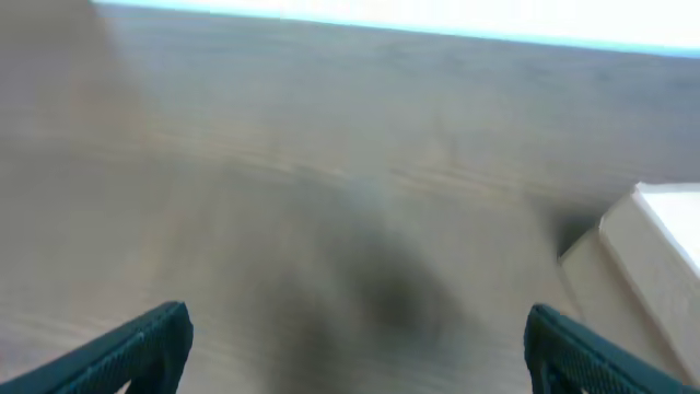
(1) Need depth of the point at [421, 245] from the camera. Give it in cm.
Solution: about 30 cm
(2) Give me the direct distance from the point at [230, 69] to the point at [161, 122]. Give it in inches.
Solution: about 5 in
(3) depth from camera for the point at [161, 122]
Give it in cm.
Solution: about 40 cm
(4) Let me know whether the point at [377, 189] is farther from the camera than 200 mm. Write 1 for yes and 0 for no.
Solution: 1
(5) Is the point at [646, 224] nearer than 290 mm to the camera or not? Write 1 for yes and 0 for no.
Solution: 1
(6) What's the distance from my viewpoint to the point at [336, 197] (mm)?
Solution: about 335 mm
